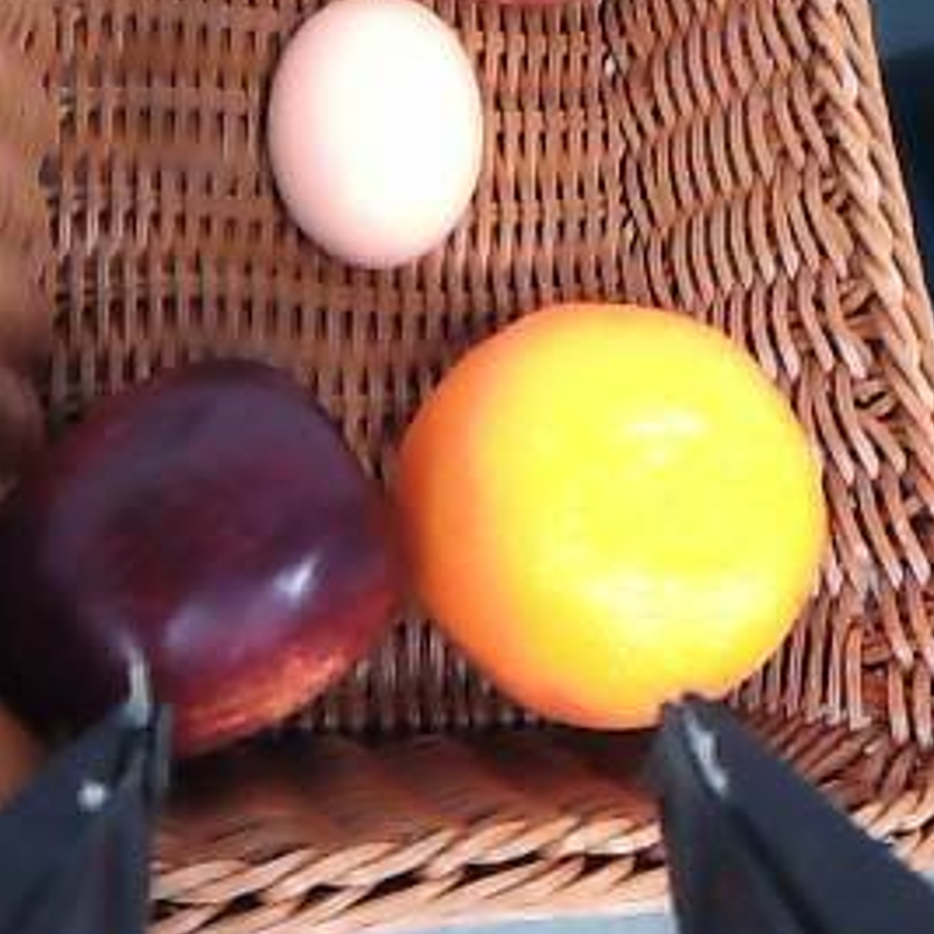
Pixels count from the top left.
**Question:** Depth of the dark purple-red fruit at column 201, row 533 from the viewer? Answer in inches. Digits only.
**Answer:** 9.6

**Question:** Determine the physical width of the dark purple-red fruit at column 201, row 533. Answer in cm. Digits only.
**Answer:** 6.7

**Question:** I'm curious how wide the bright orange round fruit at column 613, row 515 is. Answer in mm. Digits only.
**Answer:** 72

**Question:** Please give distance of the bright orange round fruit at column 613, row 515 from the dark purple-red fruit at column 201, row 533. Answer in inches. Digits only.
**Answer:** 2.7

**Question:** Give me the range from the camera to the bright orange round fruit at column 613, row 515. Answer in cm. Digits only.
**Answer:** 26.5

